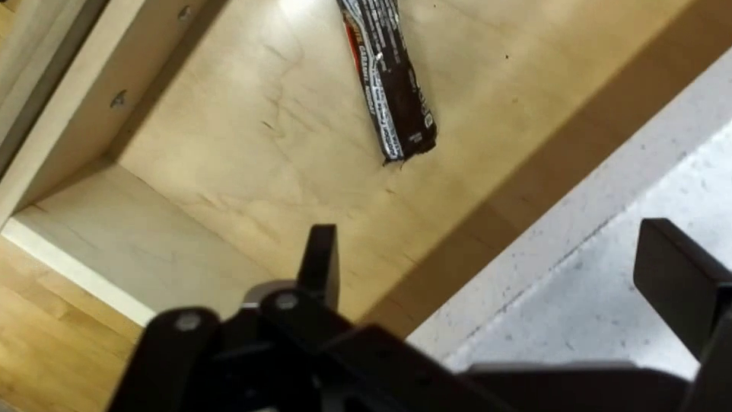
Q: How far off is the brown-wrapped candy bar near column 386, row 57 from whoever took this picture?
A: 29.1cm
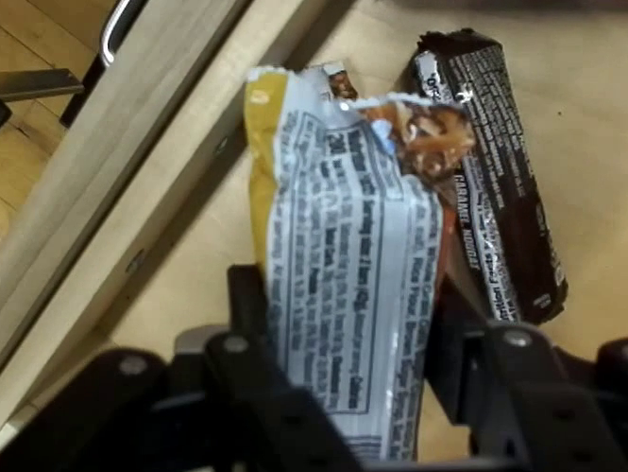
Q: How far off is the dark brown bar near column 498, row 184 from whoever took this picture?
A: 27.1cm
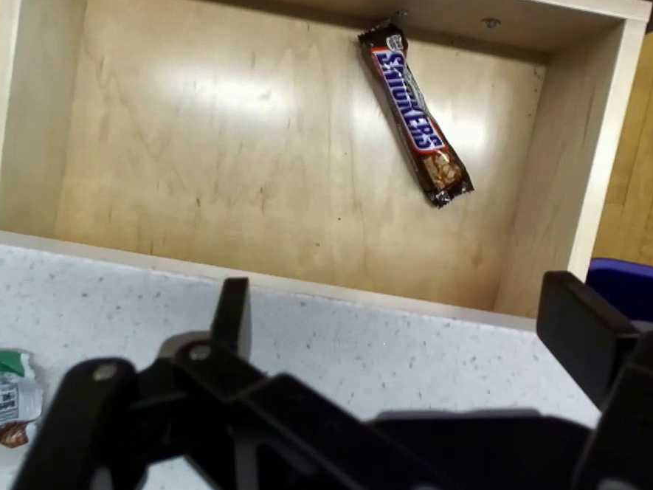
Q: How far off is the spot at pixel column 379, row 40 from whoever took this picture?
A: 38.6cm
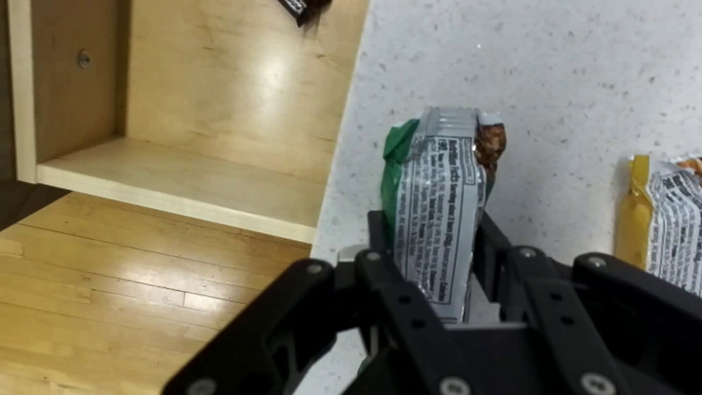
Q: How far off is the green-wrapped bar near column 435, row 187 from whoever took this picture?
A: 14.6cm
